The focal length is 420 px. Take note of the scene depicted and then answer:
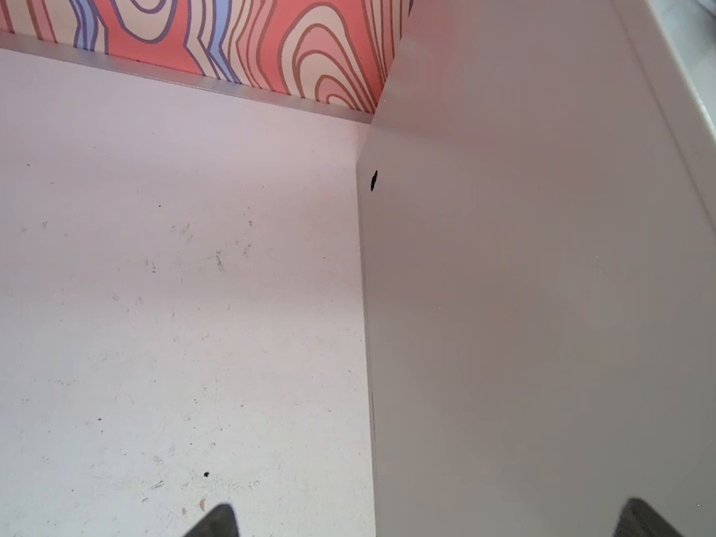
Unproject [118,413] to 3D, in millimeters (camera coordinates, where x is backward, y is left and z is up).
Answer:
(-357, 182, -107)

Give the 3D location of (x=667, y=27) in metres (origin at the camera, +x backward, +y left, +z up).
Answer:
(-0.124, -0.100, 0.073)

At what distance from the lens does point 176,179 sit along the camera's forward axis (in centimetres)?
46.3

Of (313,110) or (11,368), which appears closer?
(11,368)

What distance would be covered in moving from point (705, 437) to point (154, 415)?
0.370 meters

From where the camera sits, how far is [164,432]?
0.357 m

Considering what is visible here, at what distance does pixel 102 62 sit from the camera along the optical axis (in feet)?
1.716

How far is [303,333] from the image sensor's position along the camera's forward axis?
1.377 ft

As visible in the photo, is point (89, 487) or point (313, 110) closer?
point (89, 487)

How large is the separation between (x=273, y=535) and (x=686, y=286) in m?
0.341

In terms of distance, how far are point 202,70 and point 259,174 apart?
15.8 centimetres

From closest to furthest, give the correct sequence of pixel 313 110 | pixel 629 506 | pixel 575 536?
pixel 629 506 < pixel 575 536 < pixel 313 110

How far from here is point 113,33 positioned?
1.689 feet

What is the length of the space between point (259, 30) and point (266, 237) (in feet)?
0.754

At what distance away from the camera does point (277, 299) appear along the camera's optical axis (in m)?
0.429

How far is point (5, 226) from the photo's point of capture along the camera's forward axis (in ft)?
1.328

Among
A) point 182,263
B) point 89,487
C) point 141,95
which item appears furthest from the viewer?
point 141,95

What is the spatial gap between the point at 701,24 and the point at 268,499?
38.6cm

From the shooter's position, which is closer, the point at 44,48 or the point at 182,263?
the point at 182,263

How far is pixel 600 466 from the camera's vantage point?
13.0 cm

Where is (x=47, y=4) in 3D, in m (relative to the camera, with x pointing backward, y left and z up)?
(-0.491, 0.304, 0.246)

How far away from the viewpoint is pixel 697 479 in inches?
3.85

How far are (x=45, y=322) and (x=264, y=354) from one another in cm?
16.5
